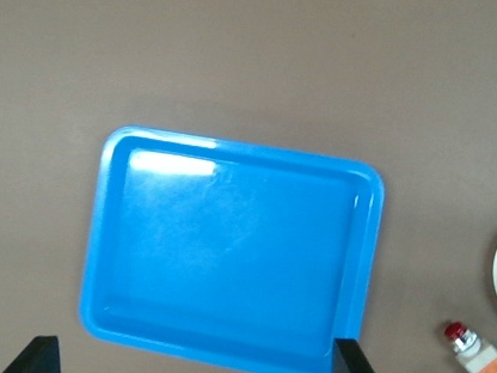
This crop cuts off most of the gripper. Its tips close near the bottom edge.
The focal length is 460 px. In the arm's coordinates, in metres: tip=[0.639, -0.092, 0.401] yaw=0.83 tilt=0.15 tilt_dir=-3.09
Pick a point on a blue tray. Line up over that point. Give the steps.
Blue tray: at (233, 249)
Where the gripper would land: (253, 245)
Gap right in the image ≈ -0.024 m
Gap up in the image ≈ -0.005 m
Image right, in the arm's axes = (cos(yaw), sin(yaw)) = (cos(0.83), sin(0.83)) = (0.675, 0.738)
Image up, in the arm's axes = (-sin(yaw), cos(yaw)) = (-0.738, 0.675)
Move = gap right × image right + gap up × image up = -0.024 × (0.675, 0.738) + (-0.005) × (-0.738, 0.675) = (-0.013, -0.021) m
New position = tip + move = (0.639, -0.092) + (-0.013, -0.021) = (0.626, -0.113) m
Distance to move = √((-0.013)² + (-0.021)²) = 0.025 m
Lined up already (within 0.02 m)? 0.025 ≥ 0.02, so no
